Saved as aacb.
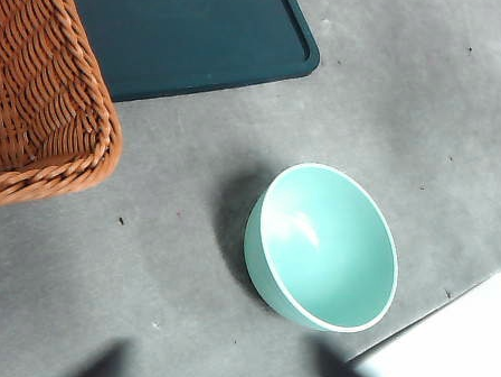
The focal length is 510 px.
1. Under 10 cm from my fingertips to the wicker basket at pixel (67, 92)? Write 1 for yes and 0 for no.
0
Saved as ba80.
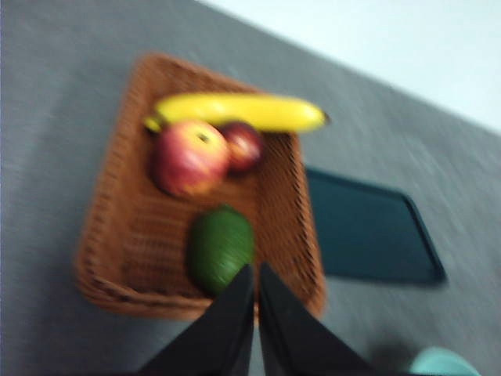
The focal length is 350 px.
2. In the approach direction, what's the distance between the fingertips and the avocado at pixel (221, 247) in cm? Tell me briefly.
Roughly 14.8 cm ahead of the tips.
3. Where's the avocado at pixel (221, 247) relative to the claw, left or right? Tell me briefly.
It's left for the avocado at pixel (221, 247).
